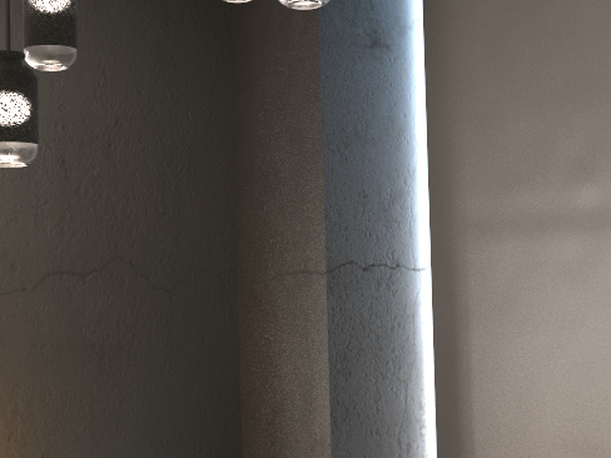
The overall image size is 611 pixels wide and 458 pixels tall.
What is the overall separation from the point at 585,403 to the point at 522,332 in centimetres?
34

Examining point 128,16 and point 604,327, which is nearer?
point 604,327

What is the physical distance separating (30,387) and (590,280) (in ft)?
6.61

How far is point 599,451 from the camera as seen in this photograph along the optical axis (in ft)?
11.0

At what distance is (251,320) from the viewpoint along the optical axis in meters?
4.36

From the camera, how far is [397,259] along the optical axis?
4.03 meters

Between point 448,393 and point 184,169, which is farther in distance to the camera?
point 184,169

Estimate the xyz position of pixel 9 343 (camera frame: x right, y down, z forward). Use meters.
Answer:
(-1.07, 0.41, 3.98)

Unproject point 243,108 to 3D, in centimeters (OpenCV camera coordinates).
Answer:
(-25, -48, 440)

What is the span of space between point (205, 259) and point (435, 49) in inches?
47.9

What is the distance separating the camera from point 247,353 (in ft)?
14.4

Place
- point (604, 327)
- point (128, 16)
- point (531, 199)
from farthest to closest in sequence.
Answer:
point (128, 16), point (531, 199), point (604, 327)

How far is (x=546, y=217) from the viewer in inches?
139

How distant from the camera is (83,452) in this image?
4.10 meters

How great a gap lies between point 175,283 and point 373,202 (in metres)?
0.88

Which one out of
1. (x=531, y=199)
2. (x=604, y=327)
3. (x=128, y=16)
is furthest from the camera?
(x=128, y=16)

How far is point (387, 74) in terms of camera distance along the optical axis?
13.3 feet

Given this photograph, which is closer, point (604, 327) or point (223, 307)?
point (604, 327)

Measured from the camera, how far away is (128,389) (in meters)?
4.20

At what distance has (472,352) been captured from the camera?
152 inches

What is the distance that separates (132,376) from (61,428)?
1.08 feet

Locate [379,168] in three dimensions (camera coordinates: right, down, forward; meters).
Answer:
(0.27, -0.22, 4.01)

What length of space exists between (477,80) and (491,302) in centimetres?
76
